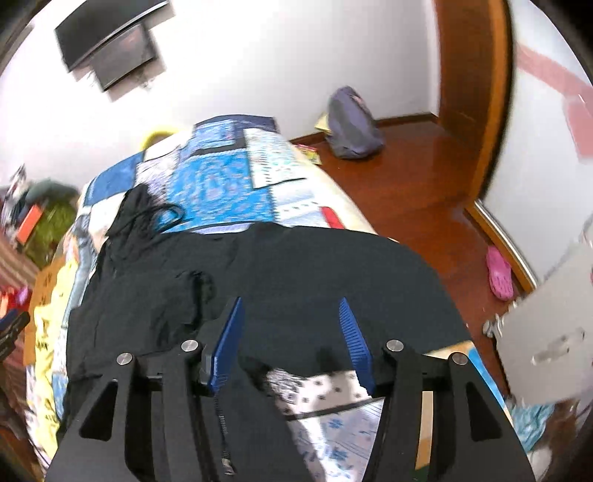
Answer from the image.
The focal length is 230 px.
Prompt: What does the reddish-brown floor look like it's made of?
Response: It looks like polished wood or a wood-look laminate.

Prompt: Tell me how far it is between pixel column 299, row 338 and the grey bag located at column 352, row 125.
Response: Roughly 1279 mm in a straight line.

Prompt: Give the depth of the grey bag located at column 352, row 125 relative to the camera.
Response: Roughly 1176 mm from the viewpoint.

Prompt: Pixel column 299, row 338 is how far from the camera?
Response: Its depth is about 250 mm.

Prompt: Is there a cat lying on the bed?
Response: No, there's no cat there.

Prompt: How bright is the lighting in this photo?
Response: The room is fairly brightly lit, with the white walls looking especially bright.

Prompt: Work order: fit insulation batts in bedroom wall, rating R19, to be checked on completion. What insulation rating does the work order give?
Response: R19

